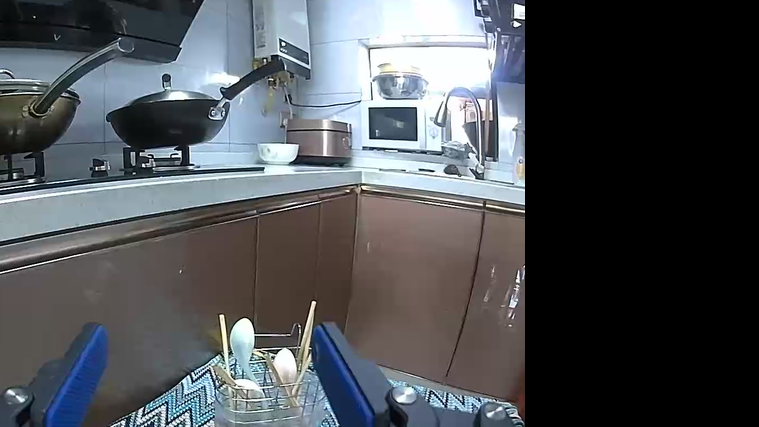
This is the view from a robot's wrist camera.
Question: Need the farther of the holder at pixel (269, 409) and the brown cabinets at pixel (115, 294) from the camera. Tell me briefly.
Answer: The brown cabinets is the farther one.

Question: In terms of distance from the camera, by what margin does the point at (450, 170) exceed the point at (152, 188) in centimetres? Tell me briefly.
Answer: Looks like 95.2 cm.

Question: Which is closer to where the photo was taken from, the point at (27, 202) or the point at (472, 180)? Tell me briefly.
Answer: The point at (27, 202), by the look of it.

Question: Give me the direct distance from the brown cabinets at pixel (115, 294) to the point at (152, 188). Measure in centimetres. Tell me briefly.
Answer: About 15.8 cm.

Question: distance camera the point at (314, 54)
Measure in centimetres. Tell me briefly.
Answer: Close to 175.9 cm.

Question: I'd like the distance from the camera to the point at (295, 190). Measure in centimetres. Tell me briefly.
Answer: It's 78.3 cm away.

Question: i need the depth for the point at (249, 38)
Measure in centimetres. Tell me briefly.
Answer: Looks like 149.4 cm.

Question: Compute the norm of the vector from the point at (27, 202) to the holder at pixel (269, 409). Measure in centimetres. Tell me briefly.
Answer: I get 37.2 cm.

